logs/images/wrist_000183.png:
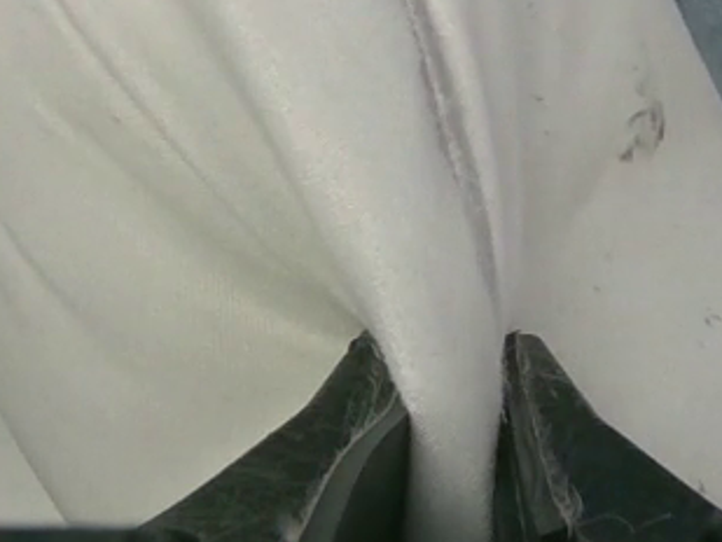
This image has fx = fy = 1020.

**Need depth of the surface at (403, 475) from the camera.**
11.3 cm.

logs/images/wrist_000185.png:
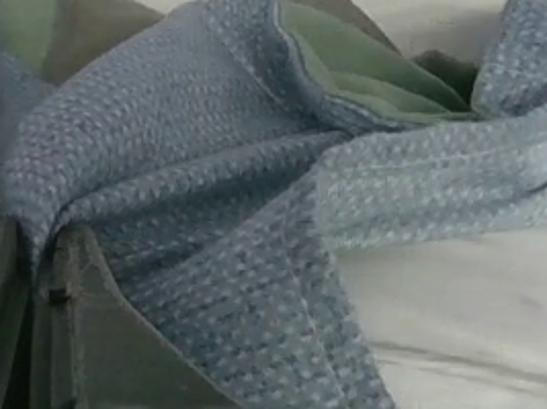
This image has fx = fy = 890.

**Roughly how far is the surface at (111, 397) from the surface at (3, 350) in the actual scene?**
2.6 cm.

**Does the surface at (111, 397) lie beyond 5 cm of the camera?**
Yes.

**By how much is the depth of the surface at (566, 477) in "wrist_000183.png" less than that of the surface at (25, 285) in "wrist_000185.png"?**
3.7 cm.

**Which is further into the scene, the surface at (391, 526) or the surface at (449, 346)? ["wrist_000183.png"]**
The surface at (449, 346).

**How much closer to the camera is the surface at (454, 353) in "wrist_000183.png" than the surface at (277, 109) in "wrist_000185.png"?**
8.6 cm.

